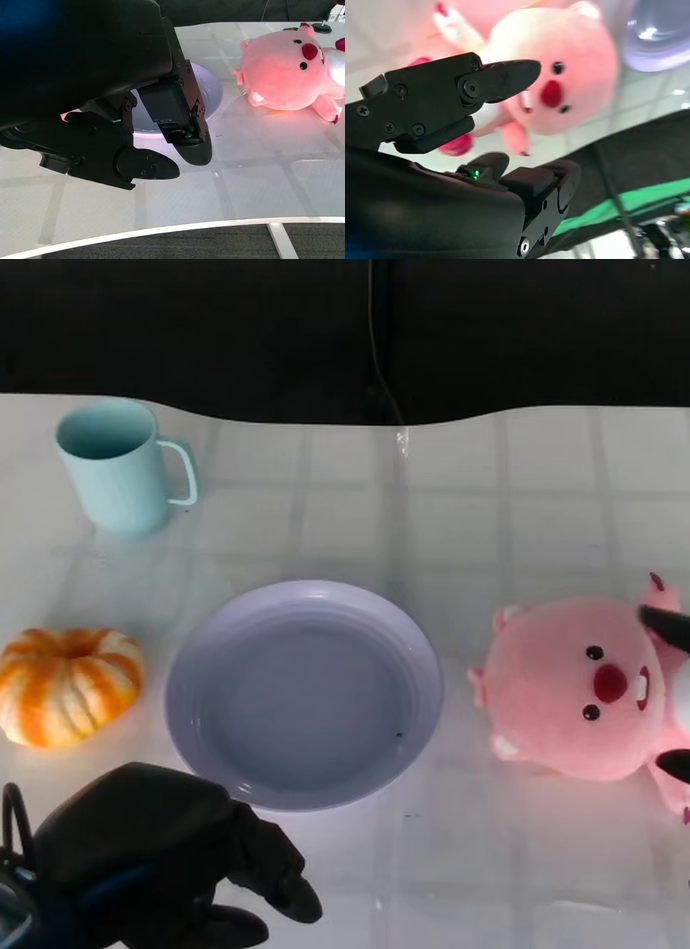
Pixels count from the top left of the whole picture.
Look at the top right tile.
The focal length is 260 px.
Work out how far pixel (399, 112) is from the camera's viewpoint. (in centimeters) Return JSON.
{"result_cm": 7.6}
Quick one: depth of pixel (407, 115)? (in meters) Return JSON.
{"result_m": 0.078}
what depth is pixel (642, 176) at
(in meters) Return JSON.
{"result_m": 0.768}
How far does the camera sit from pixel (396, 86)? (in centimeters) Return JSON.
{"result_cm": 7.5}
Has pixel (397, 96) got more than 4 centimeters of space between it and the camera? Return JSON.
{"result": true}
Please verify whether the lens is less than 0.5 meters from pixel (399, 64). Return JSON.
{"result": true}
